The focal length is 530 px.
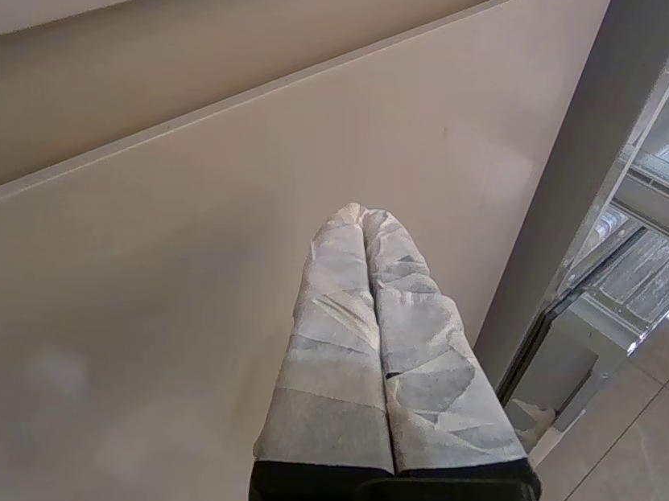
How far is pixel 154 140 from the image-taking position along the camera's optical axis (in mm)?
167

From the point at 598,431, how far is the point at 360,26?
1.194 metres

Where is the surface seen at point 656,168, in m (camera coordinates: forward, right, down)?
(0.464, 0.282, -0.072)

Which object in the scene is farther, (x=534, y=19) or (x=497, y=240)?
(x=497, y=240)

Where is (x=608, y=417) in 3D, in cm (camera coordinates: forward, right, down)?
(116.7, 60.7, 37.2)

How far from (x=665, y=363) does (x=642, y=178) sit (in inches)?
39.02

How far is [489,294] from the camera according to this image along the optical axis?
507 millimetres

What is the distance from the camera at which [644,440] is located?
1.138 meters

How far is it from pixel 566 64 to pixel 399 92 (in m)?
0.172

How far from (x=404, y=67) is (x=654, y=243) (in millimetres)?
475

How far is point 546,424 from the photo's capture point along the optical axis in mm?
571

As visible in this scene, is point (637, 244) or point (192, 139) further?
point (637, 244)

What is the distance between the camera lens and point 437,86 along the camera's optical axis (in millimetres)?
259

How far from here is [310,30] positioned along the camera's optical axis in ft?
0.656

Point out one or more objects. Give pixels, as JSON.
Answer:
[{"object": "cabinet panel", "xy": [83, 297]}]

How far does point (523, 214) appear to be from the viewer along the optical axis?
1.468 feet

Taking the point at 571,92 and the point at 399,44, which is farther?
the point at 571,92

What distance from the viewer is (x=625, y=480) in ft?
3.573
